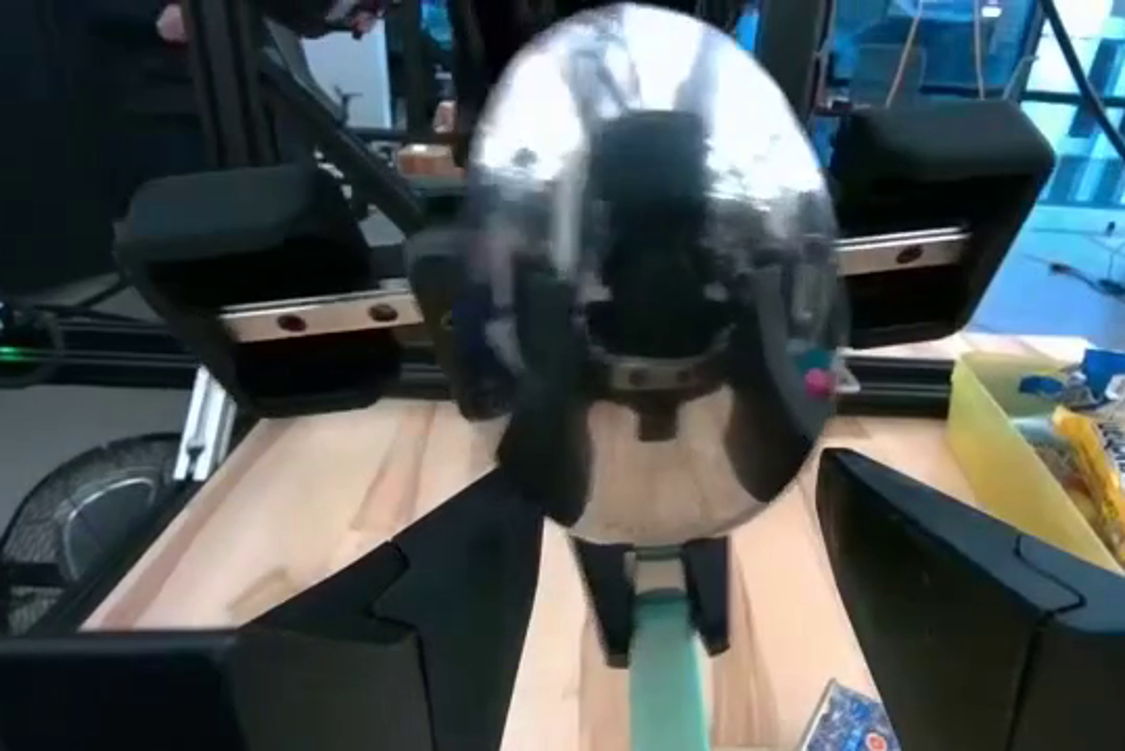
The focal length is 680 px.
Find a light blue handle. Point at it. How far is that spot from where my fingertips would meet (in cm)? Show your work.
Where the fingertips would meet: at (697, 490), depth ≈ 10.9 cm
Light blue handle: at (661, 691), depth ≈ 10.3 cm
Ahead = object depth − fingertip depth = 10.3 − 10.9 = -0.6 cm
Right of the fingertips ≈ -0.6 cm
Down from the fingertips ≈ 2.9 cm
Straight-line distance = √(ahead² + right² + down²) = √((-0.6)² + (-0.6)² + 2.9²) = 3.0 cm
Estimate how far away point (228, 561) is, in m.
0.36
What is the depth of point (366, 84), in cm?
269.0
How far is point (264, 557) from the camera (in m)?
0.36
